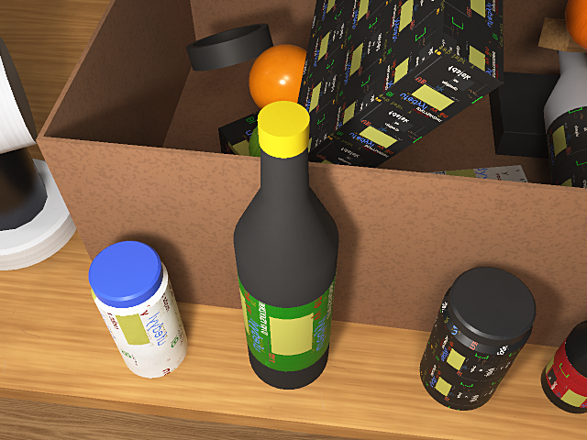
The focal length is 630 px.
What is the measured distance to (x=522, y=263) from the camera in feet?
1.659

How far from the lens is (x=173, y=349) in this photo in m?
0.559

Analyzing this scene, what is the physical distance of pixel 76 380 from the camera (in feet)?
1.911

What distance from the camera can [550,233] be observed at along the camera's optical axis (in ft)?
1.547

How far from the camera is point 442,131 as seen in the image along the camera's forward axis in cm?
77.6

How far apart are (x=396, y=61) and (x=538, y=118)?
35.9 centimetres

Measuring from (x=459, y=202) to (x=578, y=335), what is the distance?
0.546ft

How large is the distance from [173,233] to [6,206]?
0.201 meters

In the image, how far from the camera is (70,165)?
1.588 ft

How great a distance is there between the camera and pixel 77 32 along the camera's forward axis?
35.72 inches

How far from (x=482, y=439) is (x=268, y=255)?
10.92 inches

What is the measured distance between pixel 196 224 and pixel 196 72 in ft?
1.261

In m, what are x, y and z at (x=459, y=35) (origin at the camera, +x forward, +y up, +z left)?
(0.412, 0.120, -0.108)

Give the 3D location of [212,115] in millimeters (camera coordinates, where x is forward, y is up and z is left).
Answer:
(795, 132, 103)

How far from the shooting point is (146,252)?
49.7 centimetres

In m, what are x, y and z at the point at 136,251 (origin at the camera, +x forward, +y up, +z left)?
(0.498, -0.025, 0.125)

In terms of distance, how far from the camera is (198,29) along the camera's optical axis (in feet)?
2.788

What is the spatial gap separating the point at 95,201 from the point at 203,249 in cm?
10.0
